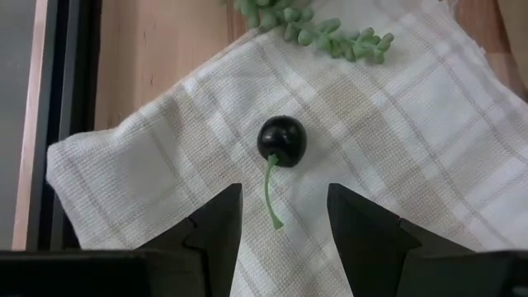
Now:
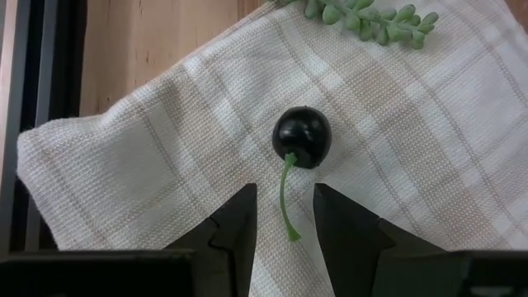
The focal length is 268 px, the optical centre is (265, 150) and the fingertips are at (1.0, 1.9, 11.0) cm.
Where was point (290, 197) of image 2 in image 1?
[275, 193]
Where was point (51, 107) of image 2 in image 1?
[72, 124]
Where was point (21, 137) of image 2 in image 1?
[50, 148]
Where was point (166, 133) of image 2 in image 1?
[168, 142]
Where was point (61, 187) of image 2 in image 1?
[83, 188]
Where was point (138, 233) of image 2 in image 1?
[146, 226]
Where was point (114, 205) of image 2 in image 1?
[126, 203]
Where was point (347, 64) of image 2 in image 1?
[320, 79]
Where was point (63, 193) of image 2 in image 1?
[85, 193]
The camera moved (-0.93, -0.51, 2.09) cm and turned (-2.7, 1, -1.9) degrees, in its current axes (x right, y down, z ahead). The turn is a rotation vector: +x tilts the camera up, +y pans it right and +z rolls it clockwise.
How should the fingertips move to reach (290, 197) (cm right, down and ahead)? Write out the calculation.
In image 1: (275, 193)
Lens distortion: small
With the camera's turn undone = (275, 193) rotated by (2.7, -1, 1.9) degrees = (269, 180)
Shift in x = 269 - 290 = -21 px
Pixels from centre = 269 - 265 = 4 px
Depth = (focal length * move right - pixels from centre * move ahead) / shift = (268 * (-0.93) - 4 * 2.09) / (-21) = (-249.24 - 8.36) / (-21) = -257.6 / (-21) = 12.3 cm
Right of the camera = (x - centre x) * depth / focal length = (290 - 265) * 12.3 / 268 = 1.1 cm
Down from the camera = (y - centre y) * depth / focal length = (197 - 150) * 12.3 / 268 = 2.2 cm
From the fingertips = (right, down, depth) - fingertips = (1.1, 2.2, 12.3) - (1.0, 1.9, 11.0) = (0.1, 0.3, 1.3) cm
If I closed now, would that point be between the fingertips? maybe
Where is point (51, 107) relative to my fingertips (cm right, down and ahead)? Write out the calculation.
In image 1: (72, 124)
Lens distortion: small
With the camera's turn undone = (72, 124) rotated by (2.7, -1, 1.9) degrees = (65, 104)
Shift in x = 65 - 51 = 14 px
Pixels from centre = 65 - 265 = -200 px
Depth = (focal length * move right - pixels from centre * move ahead) / shift = (268 * (-0.93) - (-200) * 2.09) / 14 = (-249.24 - (-418)) / 14 = 168.76 / 14 = 12.1 cm
Right of the camera = (x - centre x) * depth / focal length = (51 - 265) * 12.1 / 268 = -9.7 cm
Down from the camera = (y - centre y) * depth / focal length = (107 - 150) * 12.1 / 268 = -1.9 cm
From the fingertips = (right, down, depth) - fingertips = (-9.7, -1.9, 12.1) - (1.0, 1.9, 11.0) = (-10.7, -3.8, 1.1) cm
If I closed now, would that point be between the fingertips? no
